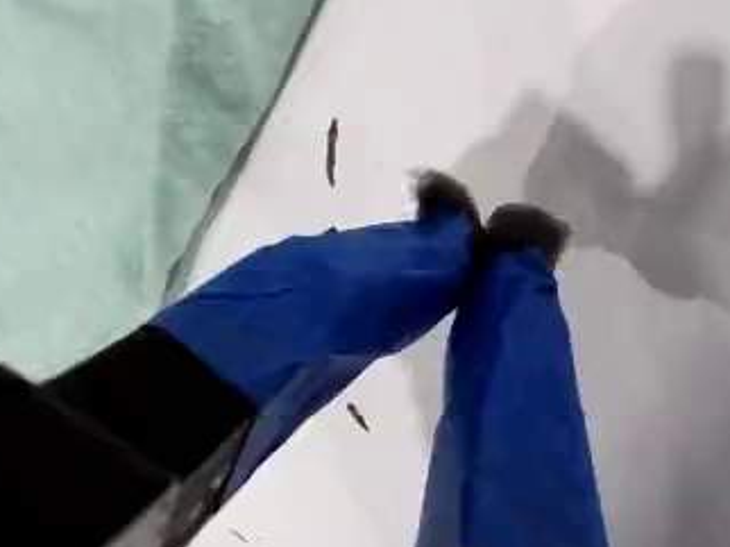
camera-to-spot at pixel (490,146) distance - 0.18 m
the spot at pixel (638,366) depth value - 0.17 m
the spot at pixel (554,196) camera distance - 0.18 m
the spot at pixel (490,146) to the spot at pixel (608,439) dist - 0.05 m
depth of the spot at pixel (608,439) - 0.18 m
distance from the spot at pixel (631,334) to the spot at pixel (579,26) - 0.05 m
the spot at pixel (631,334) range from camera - 0.17 m
